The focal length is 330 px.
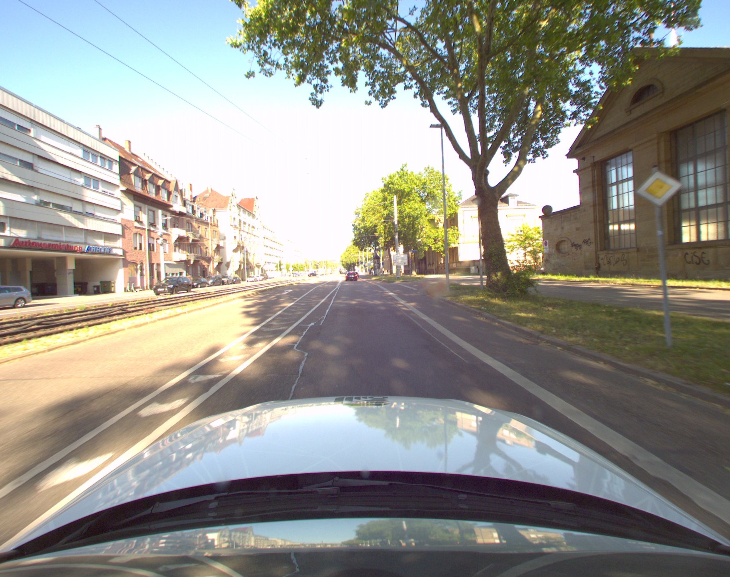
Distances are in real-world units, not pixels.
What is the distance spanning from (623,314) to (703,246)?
10317mm

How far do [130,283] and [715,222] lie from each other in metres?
47.1

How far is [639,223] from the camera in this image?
17150mm

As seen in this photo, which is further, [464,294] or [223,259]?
[223,259]

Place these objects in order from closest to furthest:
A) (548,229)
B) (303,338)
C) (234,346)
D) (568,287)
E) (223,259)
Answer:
(234,346) < (303,338) < (568,287) < (548,229) < (223,259)

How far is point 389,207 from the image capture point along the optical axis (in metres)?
43.7

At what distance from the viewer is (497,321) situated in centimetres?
967

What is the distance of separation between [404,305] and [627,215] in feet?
47.2

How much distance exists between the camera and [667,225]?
620 inches

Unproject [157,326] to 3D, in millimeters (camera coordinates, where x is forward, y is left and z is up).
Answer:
(9398, 6020, -1062)

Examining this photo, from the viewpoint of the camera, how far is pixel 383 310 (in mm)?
12420

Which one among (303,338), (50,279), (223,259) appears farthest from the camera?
(223,259)

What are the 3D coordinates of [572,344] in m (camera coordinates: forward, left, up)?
(6.59, -4.04, -1.07)

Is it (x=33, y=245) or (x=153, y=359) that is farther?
(x=33, y=245)

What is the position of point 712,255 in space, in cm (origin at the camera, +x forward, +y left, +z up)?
(1386, -1430, 137)

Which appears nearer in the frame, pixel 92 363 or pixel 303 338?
pixel 92 363

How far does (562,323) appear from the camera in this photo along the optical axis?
315 inches

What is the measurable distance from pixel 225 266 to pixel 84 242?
40.2 m

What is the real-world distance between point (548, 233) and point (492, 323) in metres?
18.8

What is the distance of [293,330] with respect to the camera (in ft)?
28.1

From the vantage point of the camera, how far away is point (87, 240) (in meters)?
31.8

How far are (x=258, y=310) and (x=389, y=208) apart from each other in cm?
3342

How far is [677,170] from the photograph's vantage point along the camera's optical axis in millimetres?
15629
